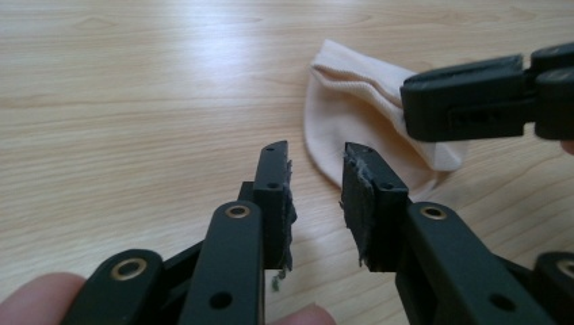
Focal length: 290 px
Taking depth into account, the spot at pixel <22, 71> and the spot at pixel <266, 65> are twelve centimetres apart.
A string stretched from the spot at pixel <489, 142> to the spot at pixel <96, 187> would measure twenty-two centimetres.
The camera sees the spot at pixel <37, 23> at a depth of sixteen centimetres.
